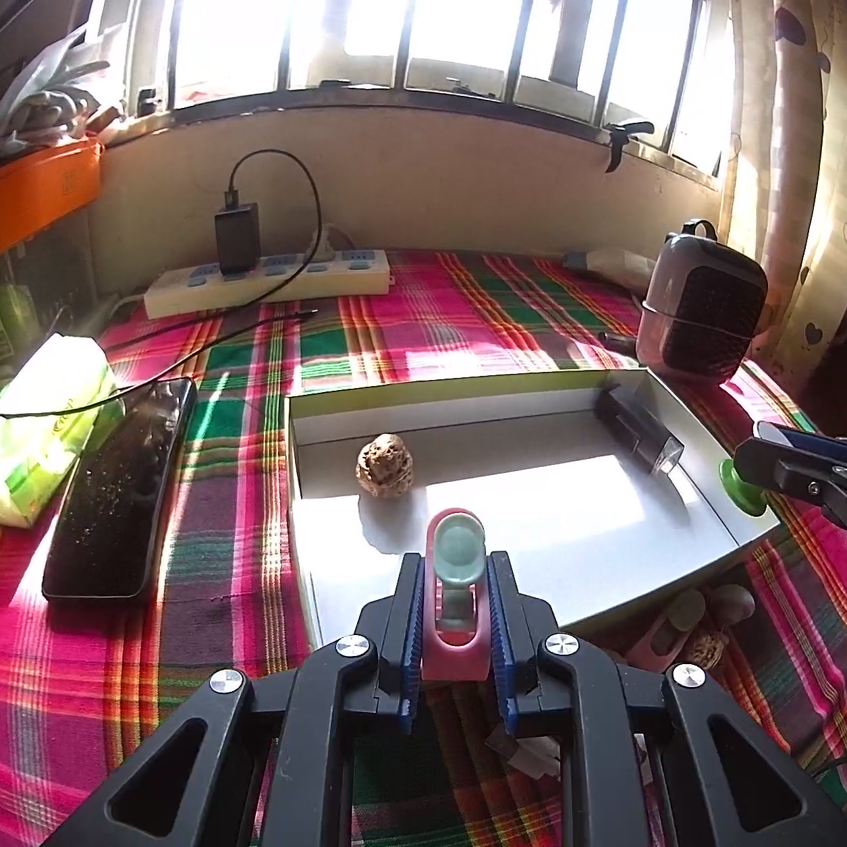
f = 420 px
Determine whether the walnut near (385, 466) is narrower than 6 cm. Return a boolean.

True

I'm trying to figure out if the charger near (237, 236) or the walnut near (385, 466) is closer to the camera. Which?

The walnut.

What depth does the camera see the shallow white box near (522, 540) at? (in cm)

19.8 cm.

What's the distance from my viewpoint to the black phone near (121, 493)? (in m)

0.169 m.

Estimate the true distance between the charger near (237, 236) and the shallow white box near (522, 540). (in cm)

36.5 cm.

